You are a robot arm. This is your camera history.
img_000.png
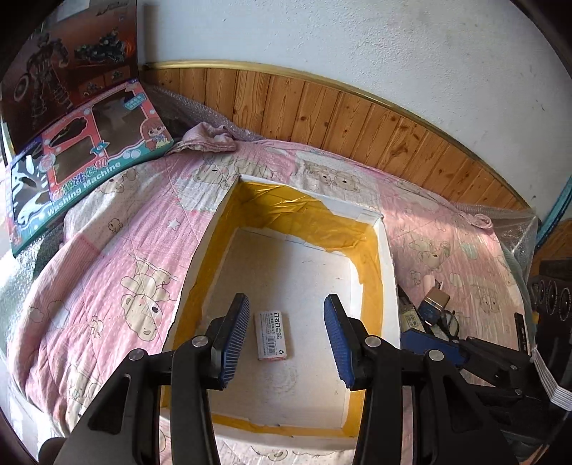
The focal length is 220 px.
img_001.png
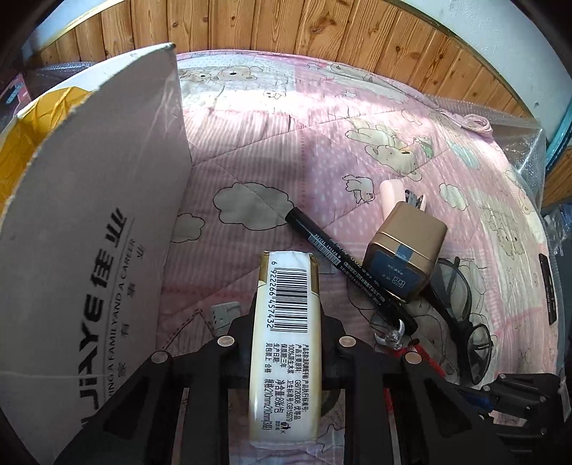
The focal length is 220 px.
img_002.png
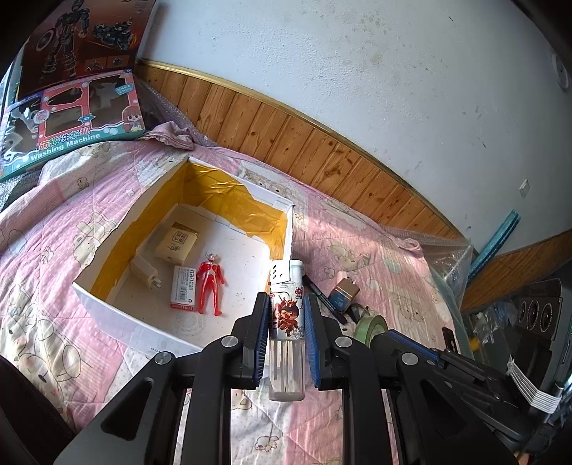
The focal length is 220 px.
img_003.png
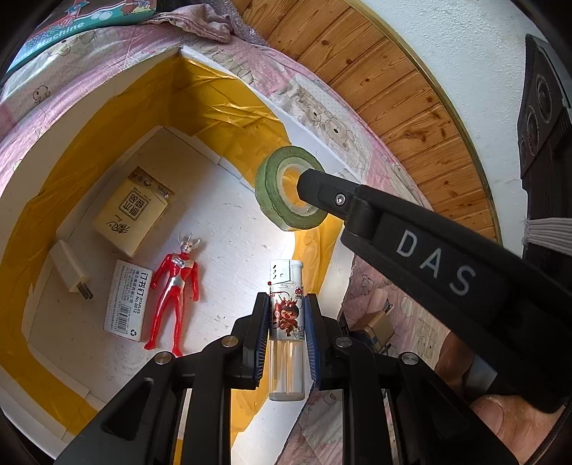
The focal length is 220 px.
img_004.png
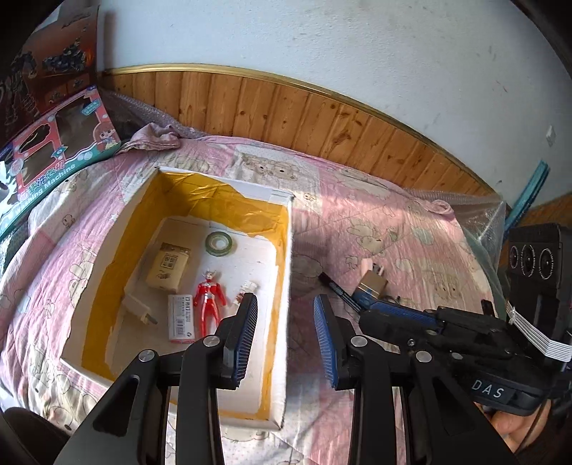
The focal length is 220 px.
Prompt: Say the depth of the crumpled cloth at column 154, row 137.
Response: 47.0 cm

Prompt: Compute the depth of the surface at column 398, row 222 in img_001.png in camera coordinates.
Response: 13.7 cm

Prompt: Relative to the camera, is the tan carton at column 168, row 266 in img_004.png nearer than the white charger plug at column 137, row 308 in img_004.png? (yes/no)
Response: no

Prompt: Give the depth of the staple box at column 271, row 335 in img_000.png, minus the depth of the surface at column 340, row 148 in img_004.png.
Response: -34.3 cm

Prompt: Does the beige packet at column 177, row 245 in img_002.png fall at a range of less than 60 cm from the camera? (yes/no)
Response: yes

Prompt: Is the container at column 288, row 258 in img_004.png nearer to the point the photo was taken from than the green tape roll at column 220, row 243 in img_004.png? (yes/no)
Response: yes

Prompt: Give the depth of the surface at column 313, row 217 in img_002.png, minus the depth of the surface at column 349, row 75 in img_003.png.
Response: 30.0 cm

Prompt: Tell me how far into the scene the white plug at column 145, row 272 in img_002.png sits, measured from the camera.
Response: 27.0 cm

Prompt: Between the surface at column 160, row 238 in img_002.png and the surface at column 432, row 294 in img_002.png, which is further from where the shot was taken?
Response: the surface at column 432, row 294 in img_002.png

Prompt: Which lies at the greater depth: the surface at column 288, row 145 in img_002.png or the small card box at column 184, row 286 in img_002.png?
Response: the surface at column 288, row 145 in img_002.png

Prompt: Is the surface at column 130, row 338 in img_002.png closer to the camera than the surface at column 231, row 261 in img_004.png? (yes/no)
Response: yes

